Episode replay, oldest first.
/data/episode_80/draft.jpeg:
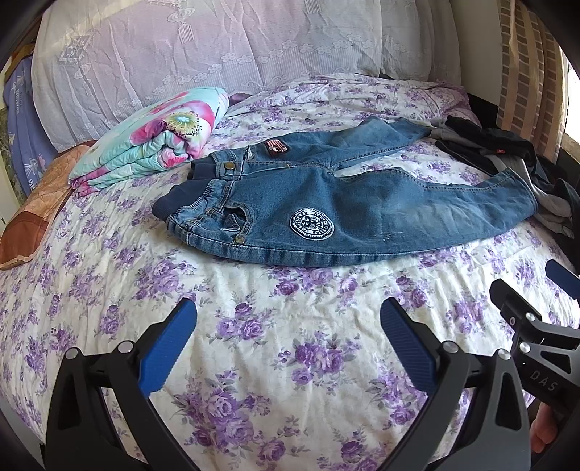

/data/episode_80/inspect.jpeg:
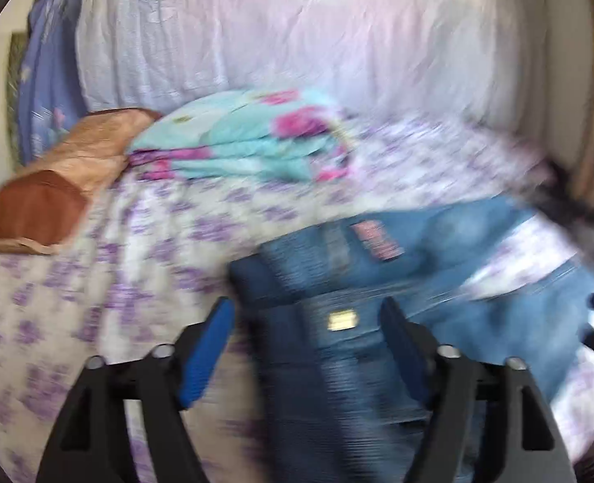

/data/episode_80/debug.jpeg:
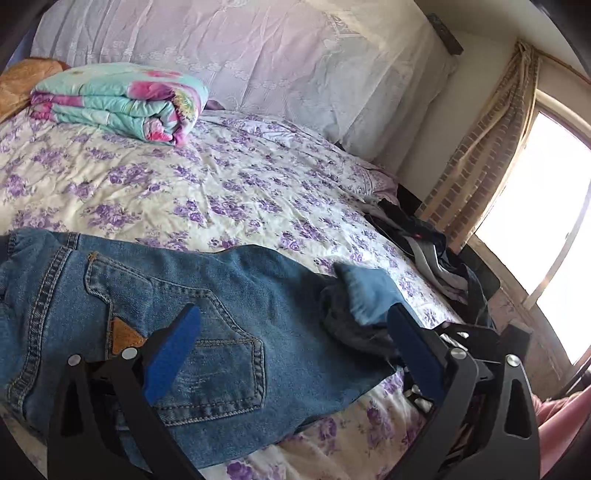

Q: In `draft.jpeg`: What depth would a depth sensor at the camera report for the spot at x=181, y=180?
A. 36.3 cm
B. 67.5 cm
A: A
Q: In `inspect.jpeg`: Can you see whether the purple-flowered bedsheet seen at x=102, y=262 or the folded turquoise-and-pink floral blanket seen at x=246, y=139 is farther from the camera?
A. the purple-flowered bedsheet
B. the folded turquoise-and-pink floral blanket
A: B
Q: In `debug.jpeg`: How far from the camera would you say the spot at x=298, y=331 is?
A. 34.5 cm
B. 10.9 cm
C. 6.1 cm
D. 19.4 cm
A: D
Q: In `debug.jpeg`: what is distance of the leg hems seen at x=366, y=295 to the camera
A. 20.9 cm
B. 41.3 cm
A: A
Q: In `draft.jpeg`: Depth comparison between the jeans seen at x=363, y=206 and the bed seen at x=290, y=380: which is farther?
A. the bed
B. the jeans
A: B
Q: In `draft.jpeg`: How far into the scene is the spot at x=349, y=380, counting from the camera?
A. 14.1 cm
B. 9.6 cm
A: A
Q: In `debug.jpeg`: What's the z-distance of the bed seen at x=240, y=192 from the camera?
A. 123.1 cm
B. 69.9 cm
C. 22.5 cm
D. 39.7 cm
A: D
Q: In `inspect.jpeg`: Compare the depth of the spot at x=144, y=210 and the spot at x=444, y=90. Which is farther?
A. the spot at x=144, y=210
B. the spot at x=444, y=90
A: B
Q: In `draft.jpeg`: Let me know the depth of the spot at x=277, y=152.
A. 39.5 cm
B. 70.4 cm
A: A
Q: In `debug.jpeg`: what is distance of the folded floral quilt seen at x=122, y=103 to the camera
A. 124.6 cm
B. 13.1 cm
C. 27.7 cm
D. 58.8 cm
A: C
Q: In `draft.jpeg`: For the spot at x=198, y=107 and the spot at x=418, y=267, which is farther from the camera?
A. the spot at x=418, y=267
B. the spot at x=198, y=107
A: B
